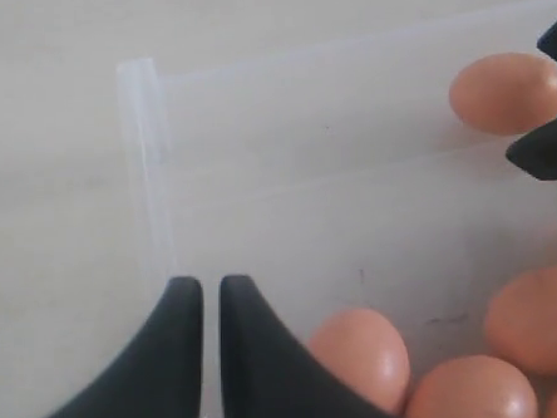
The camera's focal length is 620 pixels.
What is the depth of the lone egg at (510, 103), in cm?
32.9
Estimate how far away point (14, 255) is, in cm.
34.7
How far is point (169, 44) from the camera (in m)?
0.43
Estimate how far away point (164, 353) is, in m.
0.08
